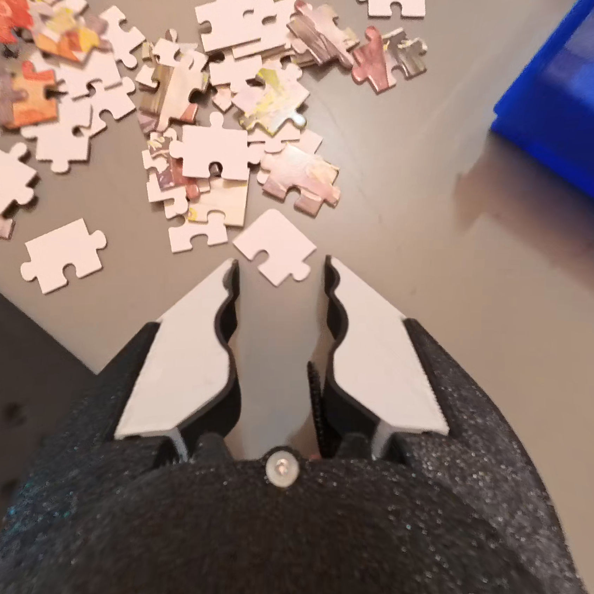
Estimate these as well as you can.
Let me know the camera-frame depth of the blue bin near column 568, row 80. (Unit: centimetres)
11.4
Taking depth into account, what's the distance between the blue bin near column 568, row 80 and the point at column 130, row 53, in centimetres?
22.5
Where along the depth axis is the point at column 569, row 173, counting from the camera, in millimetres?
152
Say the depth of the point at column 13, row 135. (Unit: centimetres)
15.8
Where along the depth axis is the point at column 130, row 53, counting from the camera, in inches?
6.5
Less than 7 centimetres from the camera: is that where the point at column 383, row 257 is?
No
